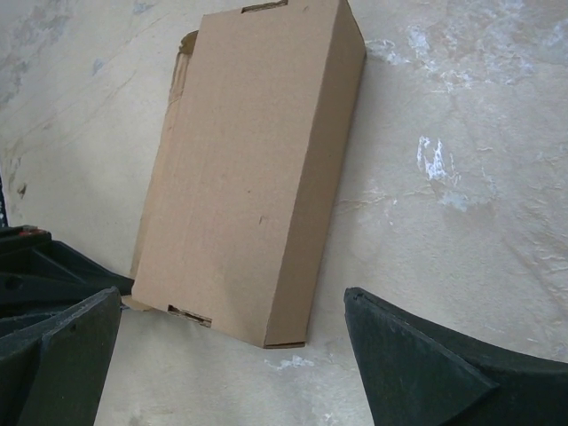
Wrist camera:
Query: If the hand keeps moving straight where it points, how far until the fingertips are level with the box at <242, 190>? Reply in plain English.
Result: The forward distance from the fingertips along the gripper's axis to the box at <242, 190> is 2.9 inches.
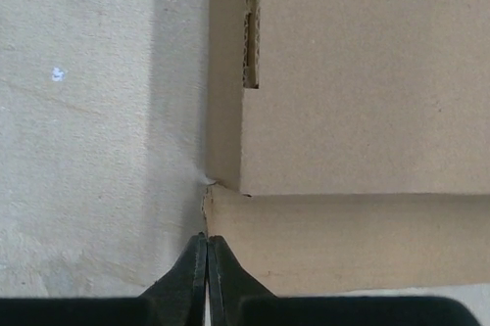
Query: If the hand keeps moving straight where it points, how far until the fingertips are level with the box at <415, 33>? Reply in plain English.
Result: The forward distance from the fingertips along the gripper's axis to the box at <415, 33> is 1.5 inches.
